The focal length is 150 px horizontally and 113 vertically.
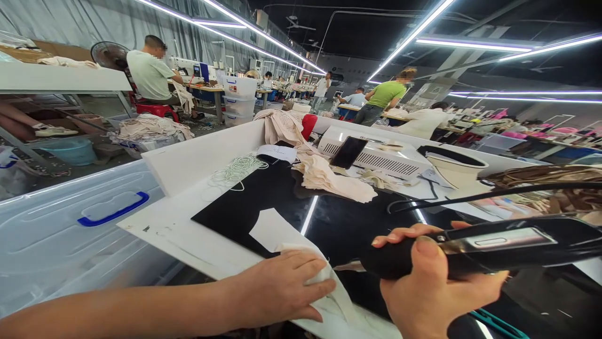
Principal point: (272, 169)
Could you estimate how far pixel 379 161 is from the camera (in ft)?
1.877

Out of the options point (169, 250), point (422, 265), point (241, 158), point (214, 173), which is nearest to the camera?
point (422, 265)

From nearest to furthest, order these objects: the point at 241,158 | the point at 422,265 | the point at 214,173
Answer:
the point at 422,265
the point at 214,173
the point at 241,158

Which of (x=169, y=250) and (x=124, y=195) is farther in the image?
(x=124, y=195)

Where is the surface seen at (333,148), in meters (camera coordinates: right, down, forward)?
(0.254, -0.117, 0.605)

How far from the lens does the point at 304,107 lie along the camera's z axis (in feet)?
2.477

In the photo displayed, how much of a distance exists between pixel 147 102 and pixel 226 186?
2.777 metres

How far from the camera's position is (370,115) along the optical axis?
7.427ft

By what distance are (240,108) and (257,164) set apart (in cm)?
227.7

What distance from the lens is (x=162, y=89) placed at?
1722mm

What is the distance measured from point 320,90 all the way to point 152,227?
5638 millimetres

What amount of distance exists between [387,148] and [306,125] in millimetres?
348

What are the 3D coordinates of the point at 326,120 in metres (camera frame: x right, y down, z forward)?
(0.290, -0.348, 0.775)

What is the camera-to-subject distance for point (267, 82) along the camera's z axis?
3.117 metres

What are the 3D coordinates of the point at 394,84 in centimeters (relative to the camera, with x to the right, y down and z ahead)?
(156.1, -143.1, 185.6)

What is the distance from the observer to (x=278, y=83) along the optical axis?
3.984 metres

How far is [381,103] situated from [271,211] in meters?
2.902

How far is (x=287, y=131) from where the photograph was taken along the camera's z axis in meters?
0.572

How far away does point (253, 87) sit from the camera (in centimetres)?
229.9

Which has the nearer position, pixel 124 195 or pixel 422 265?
pixel 422 265

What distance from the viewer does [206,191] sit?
0.363m

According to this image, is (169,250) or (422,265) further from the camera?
(169,250)

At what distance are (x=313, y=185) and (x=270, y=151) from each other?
220mm
